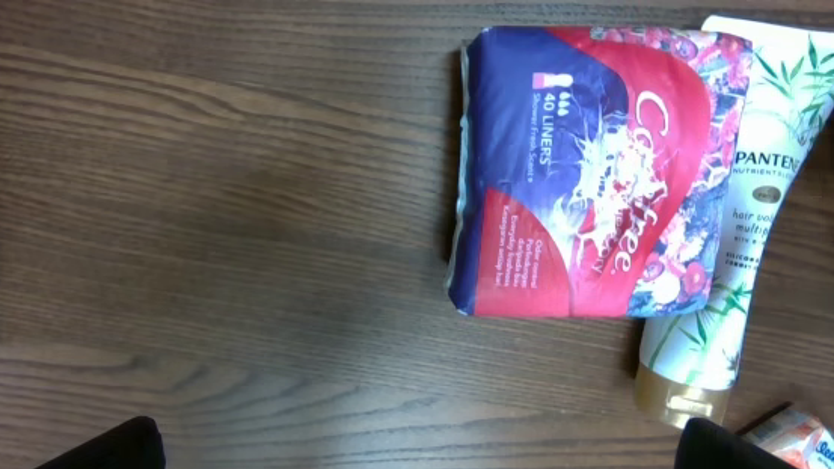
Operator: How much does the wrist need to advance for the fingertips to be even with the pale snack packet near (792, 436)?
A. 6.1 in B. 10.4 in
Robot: A
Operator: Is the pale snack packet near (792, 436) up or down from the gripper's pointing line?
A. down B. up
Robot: A
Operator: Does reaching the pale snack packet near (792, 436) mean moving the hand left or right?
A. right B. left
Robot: A
